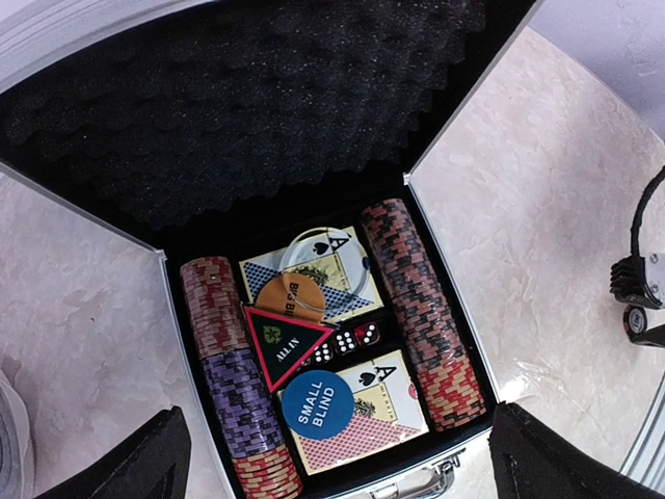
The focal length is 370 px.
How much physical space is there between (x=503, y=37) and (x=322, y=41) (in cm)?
7.5

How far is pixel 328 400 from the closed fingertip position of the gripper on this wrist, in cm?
14.7

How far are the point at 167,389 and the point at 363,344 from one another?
157mm

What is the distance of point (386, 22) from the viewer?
0.12 meters

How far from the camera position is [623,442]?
9.82 inches

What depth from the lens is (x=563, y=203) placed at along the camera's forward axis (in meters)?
0.33

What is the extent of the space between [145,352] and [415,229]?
233 mm

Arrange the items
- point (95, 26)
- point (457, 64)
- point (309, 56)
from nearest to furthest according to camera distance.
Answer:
point (95, 26), point (309, 56), point (457, 64)

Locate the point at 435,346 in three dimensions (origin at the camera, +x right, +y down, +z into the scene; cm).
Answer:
(6.8, 6.4, 23.4)

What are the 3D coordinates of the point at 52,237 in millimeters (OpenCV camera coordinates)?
(-277, -13, 287)

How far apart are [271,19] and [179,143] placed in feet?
0.25

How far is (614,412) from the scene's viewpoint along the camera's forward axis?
260 millimetres

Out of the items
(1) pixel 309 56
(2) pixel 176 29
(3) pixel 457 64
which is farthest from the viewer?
(3) pixel 457 64

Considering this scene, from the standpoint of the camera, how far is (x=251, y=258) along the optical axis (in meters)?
0.27

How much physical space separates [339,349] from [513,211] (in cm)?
21.0

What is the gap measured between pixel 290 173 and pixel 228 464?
20.1 cm

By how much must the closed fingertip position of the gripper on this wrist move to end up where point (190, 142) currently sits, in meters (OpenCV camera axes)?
(-0.067, -0.100, 0.060)

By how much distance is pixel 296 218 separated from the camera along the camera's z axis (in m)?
0.27

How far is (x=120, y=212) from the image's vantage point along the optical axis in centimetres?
18.6

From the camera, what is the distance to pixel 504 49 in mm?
128

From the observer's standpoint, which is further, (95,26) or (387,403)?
(387,403)

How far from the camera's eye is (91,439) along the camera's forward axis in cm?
23.3

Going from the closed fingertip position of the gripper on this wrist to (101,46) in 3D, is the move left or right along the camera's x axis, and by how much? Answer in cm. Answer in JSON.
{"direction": "left", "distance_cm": 6.8}

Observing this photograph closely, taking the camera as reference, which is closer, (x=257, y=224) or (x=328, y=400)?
(x=328, y=400)

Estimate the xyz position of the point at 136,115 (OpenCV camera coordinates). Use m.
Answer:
(-0.077, -0.052, 0.123)

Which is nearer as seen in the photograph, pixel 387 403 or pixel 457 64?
pixel 457 64

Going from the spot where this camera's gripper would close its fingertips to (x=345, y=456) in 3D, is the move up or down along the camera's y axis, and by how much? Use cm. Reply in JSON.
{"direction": "down", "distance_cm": 9.0}
